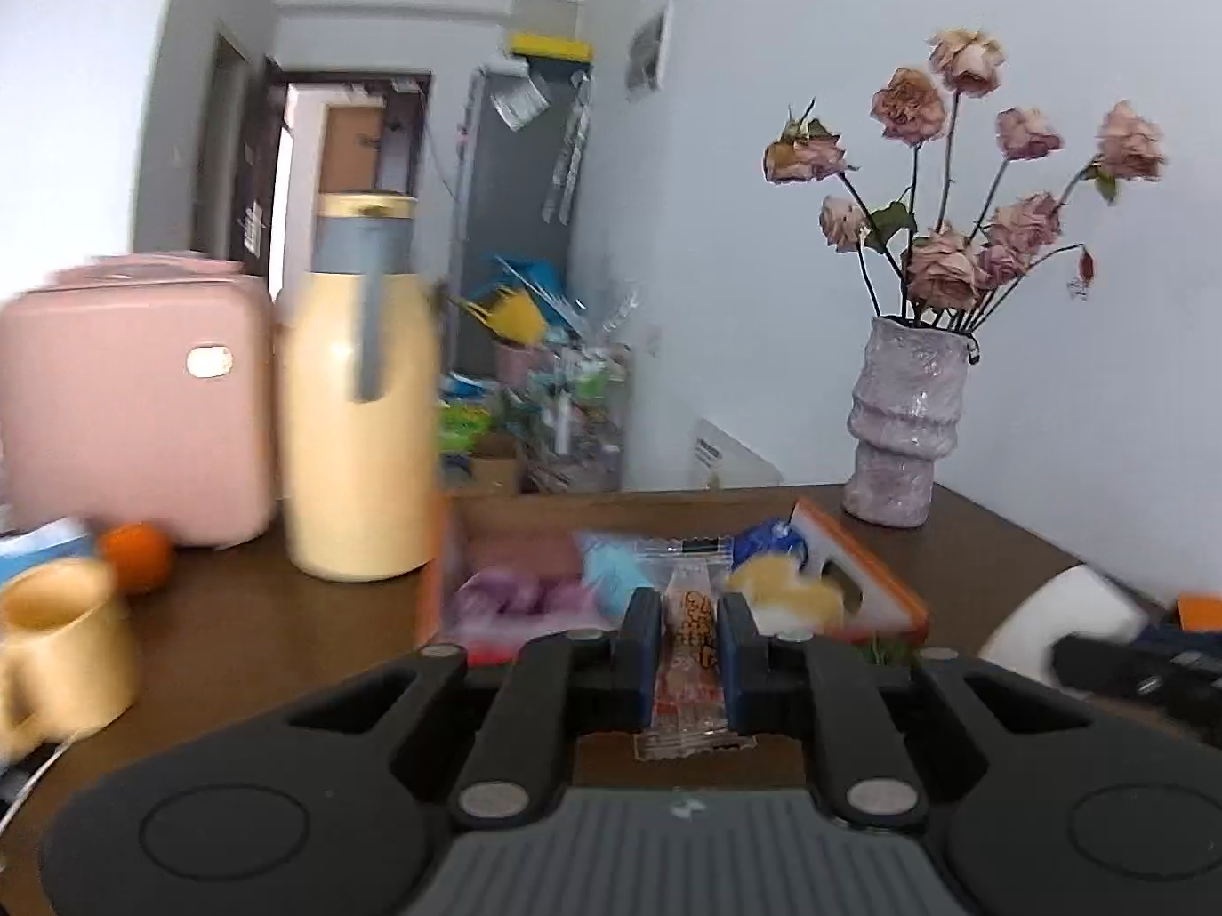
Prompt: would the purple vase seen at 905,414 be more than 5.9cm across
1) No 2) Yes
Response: 2

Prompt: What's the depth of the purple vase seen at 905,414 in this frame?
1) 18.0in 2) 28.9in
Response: 2

